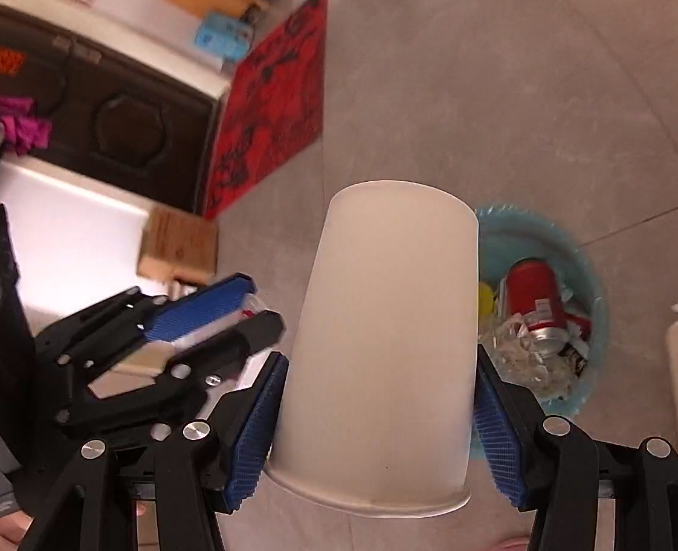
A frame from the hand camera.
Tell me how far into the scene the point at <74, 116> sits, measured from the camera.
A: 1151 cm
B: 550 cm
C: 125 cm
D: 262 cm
C
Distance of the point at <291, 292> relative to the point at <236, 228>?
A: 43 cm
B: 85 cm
A
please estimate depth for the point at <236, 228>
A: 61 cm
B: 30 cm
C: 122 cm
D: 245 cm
C
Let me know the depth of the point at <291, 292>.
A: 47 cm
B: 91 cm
B
